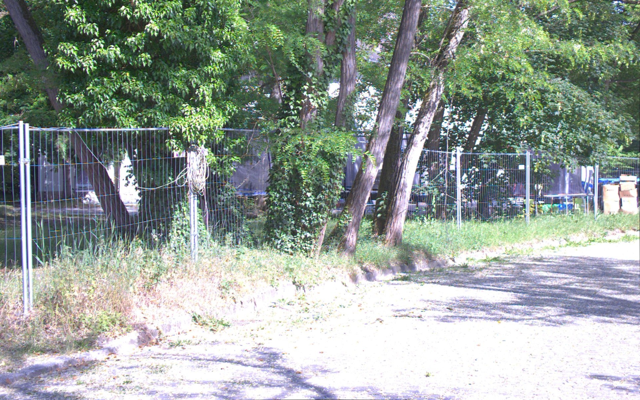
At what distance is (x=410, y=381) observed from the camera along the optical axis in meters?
8.60

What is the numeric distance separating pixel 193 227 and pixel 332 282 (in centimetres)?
203

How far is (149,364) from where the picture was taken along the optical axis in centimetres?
967

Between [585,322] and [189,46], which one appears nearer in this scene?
[585,322]

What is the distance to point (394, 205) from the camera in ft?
63.6

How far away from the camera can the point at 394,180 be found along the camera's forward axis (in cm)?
1962

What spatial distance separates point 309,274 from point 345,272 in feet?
4.46

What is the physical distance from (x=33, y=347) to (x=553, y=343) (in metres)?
4.71

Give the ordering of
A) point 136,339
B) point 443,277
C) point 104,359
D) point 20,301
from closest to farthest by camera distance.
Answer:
1. point 104,359
2. point 136,339
3. point 20,301
4. point 443,277

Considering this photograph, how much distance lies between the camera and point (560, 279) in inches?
660

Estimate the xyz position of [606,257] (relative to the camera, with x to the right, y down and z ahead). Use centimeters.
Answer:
(533, 112, 2106)

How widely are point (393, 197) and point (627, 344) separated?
909 centimetres

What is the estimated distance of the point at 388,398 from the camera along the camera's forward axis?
26.0 feet

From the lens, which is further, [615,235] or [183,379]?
[615,235]

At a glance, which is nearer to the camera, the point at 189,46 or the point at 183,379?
the point at 183,379

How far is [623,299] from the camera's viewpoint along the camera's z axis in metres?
14.2

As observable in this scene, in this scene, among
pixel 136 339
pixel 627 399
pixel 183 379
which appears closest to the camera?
pixel 627 399

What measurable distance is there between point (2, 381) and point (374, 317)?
4.71 meters

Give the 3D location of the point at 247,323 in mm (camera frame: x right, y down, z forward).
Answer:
(-766, 1378, 12402)

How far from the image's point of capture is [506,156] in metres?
28.0

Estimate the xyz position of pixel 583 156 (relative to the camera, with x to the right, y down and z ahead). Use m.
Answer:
(6.27, -0.93, 26.99)

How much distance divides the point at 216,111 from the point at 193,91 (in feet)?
1.58

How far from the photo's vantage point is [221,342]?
10.8 m
